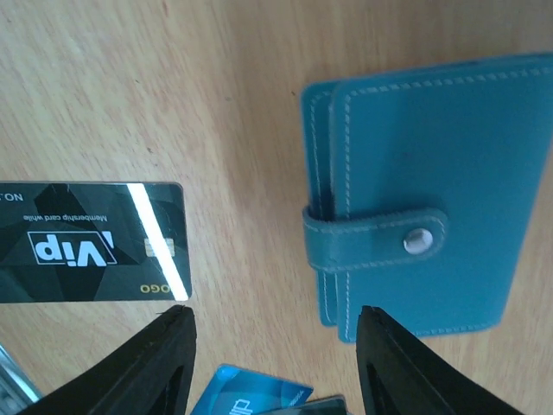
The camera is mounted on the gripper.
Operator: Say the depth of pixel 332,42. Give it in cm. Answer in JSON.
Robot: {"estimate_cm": 10.4}
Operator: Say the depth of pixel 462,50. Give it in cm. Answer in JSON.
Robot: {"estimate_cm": 10.8}
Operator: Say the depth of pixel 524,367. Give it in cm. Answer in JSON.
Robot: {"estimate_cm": 18.6}
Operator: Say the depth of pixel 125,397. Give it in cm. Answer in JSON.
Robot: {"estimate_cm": 6.1}
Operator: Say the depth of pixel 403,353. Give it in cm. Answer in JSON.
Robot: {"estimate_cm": 6.9}
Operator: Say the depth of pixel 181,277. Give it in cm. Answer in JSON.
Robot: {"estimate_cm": 14.0}
